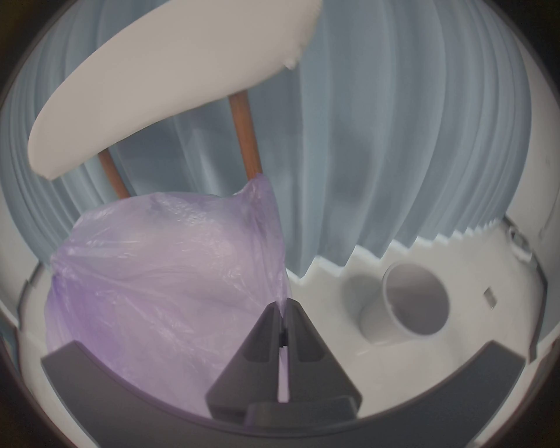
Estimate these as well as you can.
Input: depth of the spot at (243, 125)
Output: 18.3cm
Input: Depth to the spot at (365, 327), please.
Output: 39.1cm
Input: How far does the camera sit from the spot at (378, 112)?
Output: 24.1cm
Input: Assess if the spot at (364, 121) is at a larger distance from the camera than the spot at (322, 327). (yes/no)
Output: no
